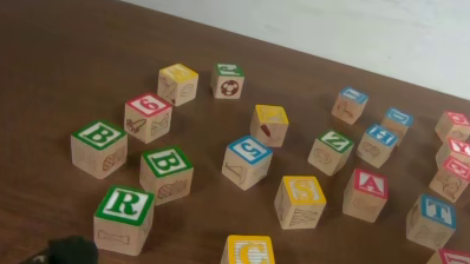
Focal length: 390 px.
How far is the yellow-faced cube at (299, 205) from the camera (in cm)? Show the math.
Physical size ≈ 4.1 cm
Edge pixels: (299, 176), (299, 228)
Apparent size = 228 - 176 = 52 px
Depth = focal length · physical size / apparent size = 390 · 4.1 / 52 = 30.7 cm
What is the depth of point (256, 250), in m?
0.248
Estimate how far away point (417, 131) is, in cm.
49.8
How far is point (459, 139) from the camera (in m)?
0.483
